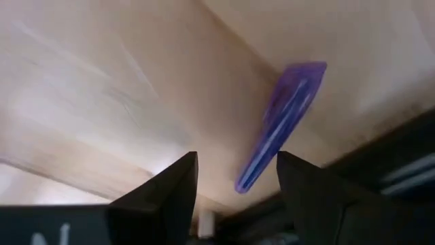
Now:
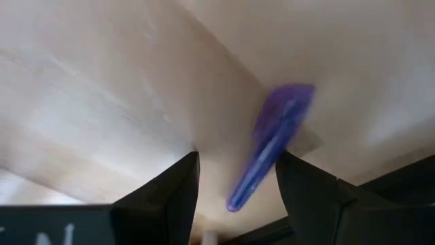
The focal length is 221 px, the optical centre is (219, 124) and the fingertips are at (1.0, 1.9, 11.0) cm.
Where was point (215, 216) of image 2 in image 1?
[218, 197]
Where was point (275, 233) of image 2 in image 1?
[269, 207]
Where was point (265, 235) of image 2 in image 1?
[259, 210]
